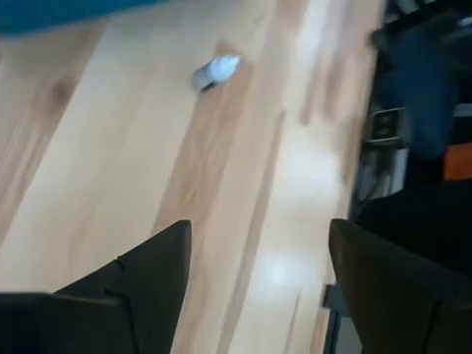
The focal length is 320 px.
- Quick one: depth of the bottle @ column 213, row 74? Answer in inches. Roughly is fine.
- about 10 in
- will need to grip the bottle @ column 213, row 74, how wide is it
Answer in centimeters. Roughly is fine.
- about 2 cm
